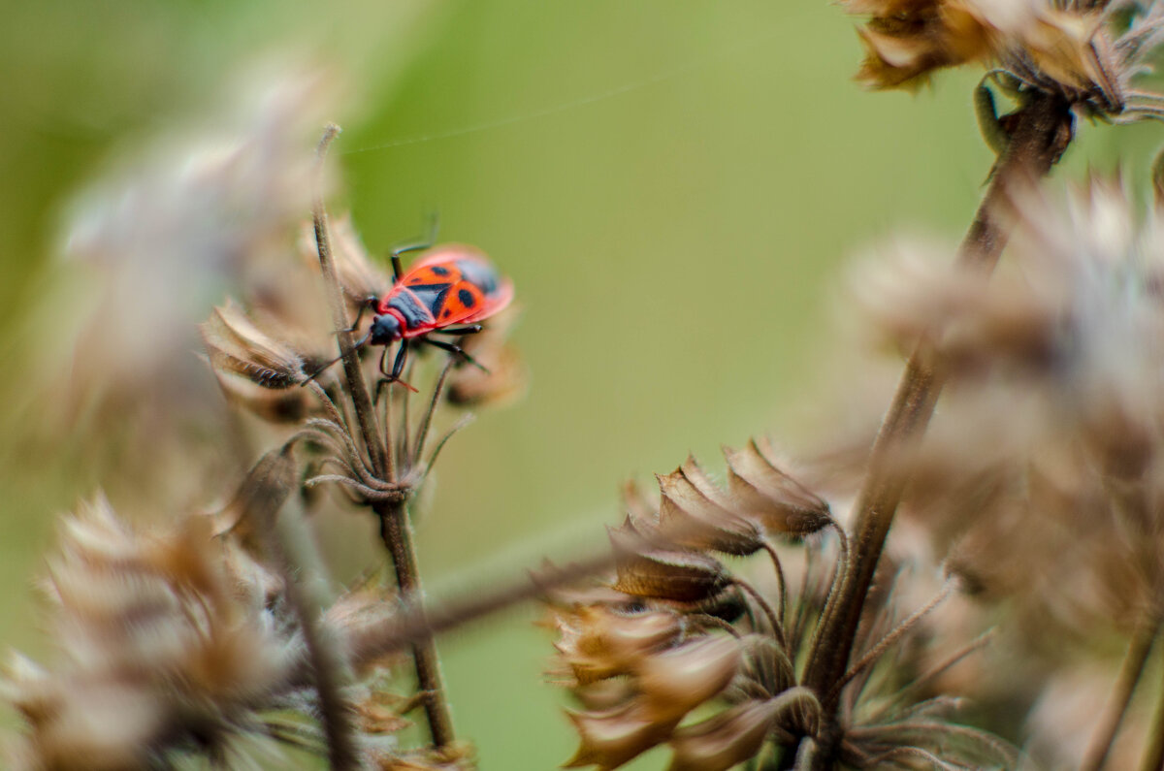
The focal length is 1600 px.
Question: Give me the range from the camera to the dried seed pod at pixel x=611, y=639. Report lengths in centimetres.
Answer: 8.7 centimetres.

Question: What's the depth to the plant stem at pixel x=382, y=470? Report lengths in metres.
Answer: 0.097 metres.

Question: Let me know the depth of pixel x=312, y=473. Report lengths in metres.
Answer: 0.098 metres.

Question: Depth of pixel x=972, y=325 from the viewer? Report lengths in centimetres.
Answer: 7.8 centimetres.

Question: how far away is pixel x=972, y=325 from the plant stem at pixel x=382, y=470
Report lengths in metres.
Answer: 0.037 metres.

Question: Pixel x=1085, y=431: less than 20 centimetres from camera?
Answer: Yes.

